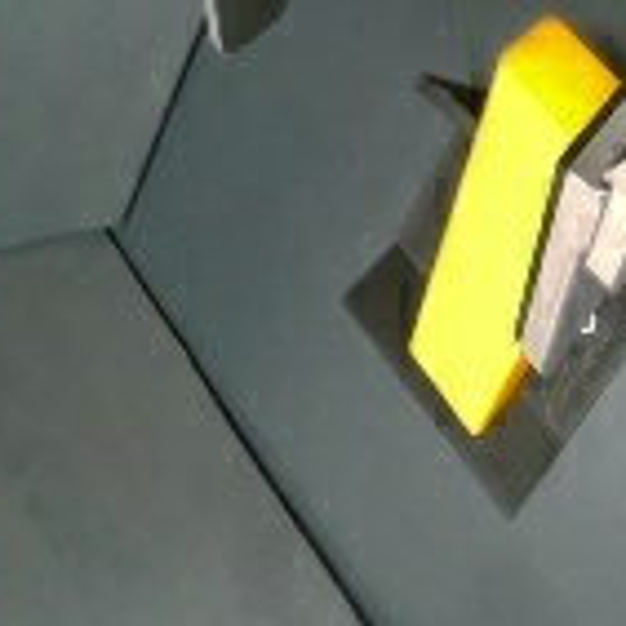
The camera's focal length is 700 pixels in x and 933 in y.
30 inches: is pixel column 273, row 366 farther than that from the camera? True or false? false
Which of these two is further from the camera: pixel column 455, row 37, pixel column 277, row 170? Pixel column 277, row 170 sits farther back.
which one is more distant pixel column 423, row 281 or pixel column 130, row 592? Probably pixel column 130, row 592.
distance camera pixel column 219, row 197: Pixel column 219, row 197 sits about 18.0 inches away.
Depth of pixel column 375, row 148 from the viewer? Close to 15.4 inches.
